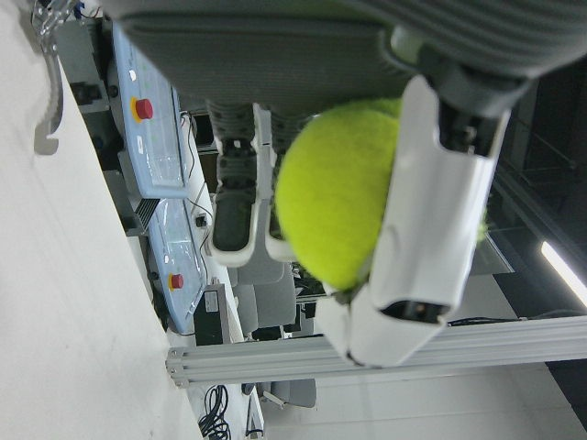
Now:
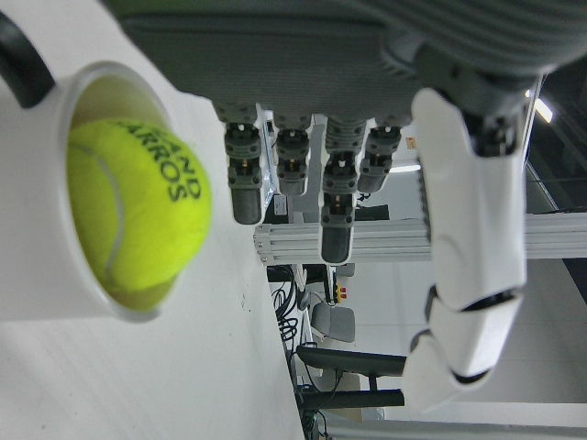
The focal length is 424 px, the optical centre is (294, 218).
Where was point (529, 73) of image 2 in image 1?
on the gripper
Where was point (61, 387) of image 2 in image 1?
out of view
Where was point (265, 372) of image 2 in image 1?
out of view
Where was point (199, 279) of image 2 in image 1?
out of view
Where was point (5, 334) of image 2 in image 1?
out of view
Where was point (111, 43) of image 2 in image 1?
out of view
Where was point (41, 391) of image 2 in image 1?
out of view
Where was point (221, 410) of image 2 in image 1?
out of view
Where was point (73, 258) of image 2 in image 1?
out of view
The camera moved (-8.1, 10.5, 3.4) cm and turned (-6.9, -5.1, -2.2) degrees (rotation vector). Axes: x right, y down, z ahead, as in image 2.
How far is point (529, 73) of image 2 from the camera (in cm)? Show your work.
In image 1: it moves with the camera, so can't triangulate
Depth by eye ≈ 6.8 cm
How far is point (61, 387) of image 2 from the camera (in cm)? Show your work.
In image 1: out of view, so can't triangulate
Depth by eye ≈ 23.9 cm
